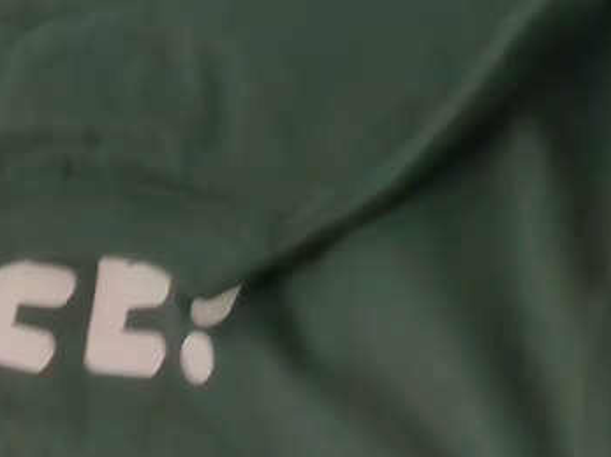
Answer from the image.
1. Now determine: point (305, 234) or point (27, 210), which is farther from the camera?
point (27, 210)
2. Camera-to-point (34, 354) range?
33.6 centimetres
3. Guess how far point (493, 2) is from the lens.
29.5 centimetres
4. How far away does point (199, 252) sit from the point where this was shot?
31.2 centimetres
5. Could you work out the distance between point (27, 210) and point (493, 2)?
16.4 centimetres
